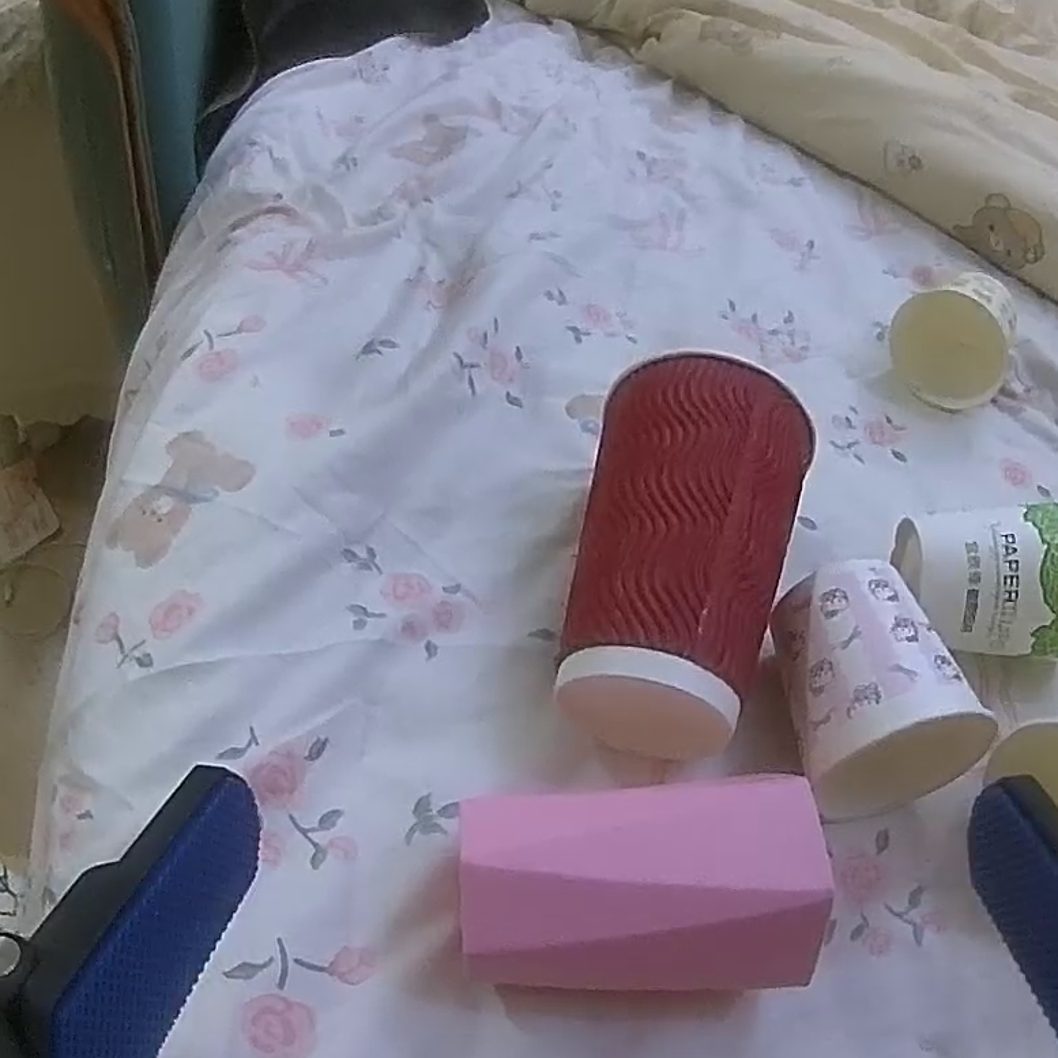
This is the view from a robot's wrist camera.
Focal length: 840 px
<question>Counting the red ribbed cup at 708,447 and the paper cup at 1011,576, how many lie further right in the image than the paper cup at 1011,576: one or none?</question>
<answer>none</answer>
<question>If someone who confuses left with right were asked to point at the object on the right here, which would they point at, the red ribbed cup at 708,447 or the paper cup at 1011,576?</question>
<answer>the red ribbed cup</answer>
